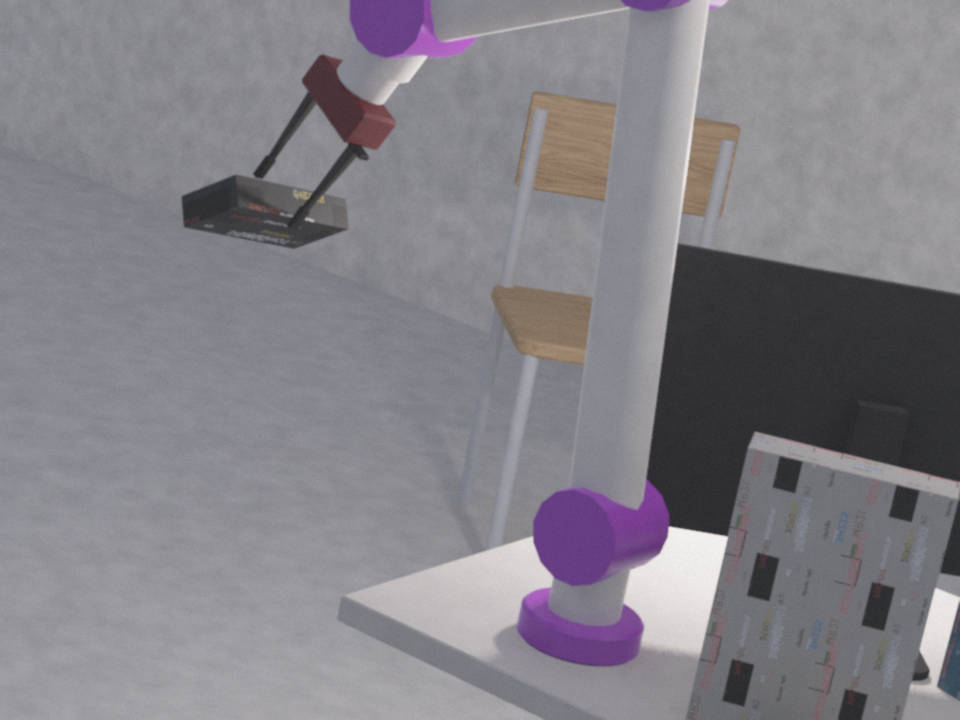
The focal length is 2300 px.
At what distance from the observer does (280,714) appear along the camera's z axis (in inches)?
139.84

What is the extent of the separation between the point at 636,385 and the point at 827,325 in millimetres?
266

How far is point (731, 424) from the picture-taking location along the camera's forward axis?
2491 millimetres

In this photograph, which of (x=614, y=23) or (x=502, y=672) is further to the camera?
(x=614, y=23)

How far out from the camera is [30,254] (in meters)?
5.877

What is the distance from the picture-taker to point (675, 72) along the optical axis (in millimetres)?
2248

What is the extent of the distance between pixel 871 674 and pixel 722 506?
0.355 m

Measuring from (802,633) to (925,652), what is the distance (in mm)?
419

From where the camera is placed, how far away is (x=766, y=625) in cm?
222.3

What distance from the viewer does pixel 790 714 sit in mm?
2238

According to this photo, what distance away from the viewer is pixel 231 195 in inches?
98.72

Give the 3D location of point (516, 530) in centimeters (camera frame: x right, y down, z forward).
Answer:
(7.3, 33.9, 456.4)

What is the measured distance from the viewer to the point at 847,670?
221.5cm

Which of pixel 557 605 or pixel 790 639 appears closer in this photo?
pixel 790 639

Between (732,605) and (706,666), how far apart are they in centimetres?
6.9

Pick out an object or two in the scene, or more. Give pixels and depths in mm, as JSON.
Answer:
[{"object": "box", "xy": [262, 212], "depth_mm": 2531}]

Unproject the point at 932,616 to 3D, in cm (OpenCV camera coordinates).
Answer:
(53.3, 30.2, 270.3)

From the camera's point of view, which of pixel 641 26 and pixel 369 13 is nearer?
pixel 641 26
